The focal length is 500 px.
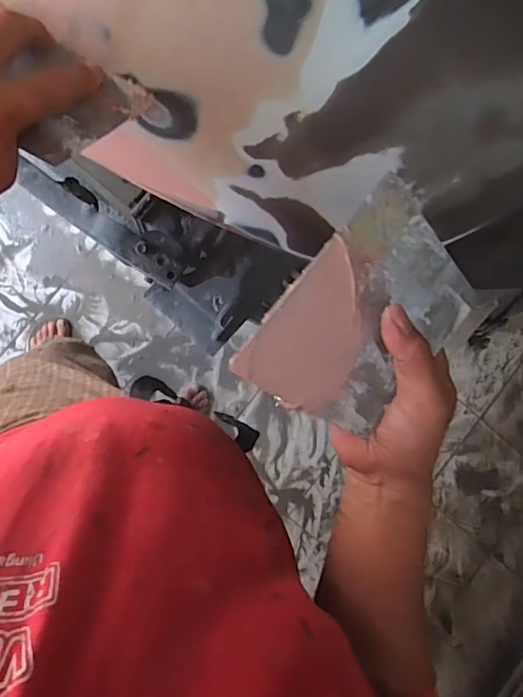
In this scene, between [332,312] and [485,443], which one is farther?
[485,443]

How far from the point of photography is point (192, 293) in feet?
2.885

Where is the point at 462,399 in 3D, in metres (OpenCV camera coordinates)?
(0.687, 0.174, 1.724)

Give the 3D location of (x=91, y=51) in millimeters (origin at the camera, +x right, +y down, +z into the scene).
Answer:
(-118, -205, 344)

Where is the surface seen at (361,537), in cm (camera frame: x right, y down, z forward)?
(7.1, 13.4, 36.0)

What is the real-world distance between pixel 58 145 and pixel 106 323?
1154 millimetres

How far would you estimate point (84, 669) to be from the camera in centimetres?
19.0

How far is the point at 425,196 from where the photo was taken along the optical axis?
37.5 centimetres

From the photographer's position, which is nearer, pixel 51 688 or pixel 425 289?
pixel 51 688

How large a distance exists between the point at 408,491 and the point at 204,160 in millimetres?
281

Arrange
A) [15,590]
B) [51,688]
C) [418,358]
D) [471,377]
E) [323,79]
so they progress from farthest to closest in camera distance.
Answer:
[471,377] > [323,79] > [418,358] > [15,590] > [51,688]

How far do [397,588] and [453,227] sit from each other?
10.63 inches

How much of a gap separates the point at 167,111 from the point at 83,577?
30.3cm

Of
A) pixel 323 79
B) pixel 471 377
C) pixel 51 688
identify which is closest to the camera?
pixel 51 688

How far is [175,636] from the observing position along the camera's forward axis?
0.228 m

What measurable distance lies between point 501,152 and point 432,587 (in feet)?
5.529

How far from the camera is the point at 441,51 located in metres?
0.335

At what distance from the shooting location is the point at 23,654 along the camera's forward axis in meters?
0.185

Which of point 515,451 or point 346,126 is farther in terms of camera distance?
point 515,451

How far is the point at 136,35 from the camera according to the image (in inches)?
13.42

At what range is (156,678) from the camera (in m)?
0.204

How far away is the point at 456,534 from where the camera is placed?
1696mm

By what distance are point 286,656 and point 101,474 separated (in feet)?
0.479
